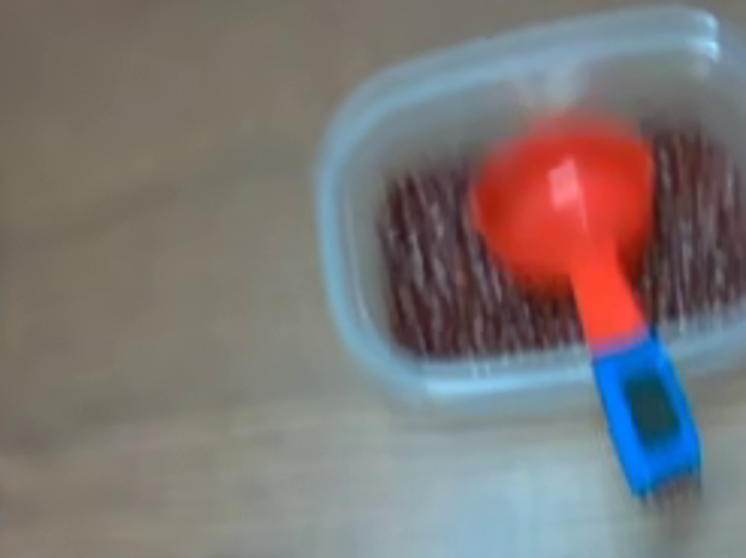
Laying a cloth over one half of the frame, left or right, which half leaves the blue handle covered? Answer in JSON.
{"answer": "right"}
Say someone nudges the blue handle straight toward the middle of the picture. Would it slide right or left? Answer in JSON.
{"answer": "left"}
